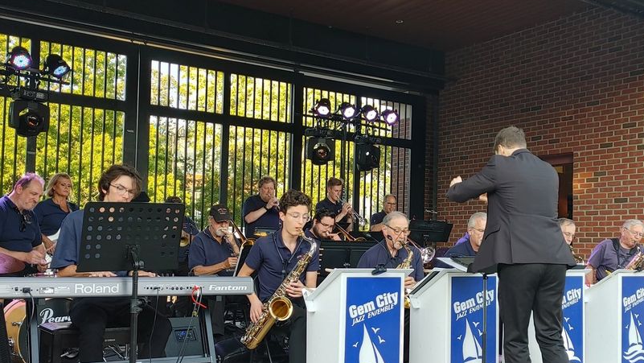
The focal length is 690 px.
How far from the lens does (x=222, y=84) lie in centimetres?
1064

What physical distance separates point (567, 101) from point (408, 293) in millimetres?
6091

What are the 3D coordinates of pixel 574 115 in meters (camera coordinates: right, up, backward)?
(3.67, 0.96, -9.99)

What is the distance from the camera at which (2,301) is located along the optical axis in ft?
16.9

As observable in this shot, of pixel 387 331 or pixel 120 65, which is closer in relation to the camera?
pixel 387 331

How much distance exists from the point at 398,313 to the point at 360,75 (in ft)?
23.7

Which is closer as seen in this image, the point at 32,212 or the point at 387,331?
the point at 387,331

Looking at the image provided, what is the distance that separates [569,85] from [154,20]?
234 inches

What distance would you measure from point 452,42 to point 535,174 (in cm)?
801

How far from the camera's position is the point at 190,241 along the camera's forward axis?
7.89m

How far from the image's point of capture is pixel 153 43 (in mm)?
9769

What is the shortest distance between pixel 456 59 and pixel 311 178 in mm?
3345

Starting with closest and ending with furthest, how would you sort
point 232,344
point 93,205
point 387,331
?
point 93,205
point 387,331
point 232,344

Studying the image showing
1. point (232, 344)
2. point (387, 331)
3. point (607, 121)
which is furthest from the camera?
point (607, 121)

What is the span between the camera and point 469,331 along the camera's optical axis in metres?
4.91

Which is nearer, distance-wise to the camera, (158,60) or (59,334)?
(59,334)

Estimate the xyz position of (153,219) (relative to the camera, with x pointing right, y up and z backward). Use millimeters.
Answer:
(-905, -205, -3774)

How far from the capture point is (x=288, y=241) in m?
5.29

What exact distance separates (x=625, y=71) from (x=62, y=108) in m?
7.63

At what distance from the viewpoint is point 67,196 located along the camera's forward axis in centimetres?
724

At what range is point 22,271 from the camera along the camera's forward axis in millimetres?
5998

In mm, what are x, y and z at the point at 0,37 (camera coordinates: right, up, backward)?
(-4138, 1849, -9231)

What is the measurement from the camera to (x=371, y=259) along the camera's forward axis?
18.1 feet
